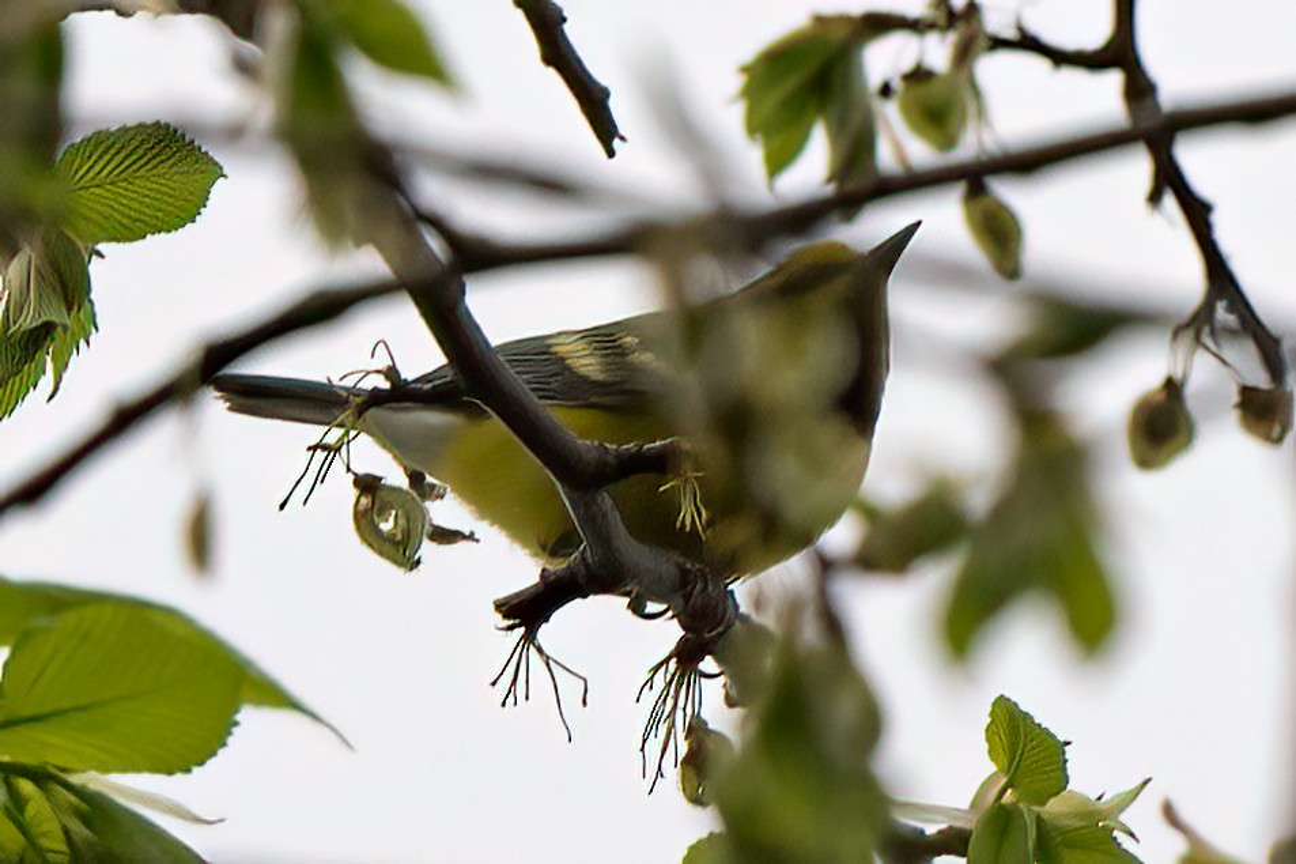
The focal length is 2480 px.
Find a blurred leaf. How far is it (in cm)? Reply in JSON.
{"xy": [1035, 543], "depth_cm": 35.2}
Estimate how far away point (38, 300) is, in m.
0.476
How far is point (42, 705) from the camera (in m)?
0.499
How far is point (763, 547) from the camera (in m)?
0.370
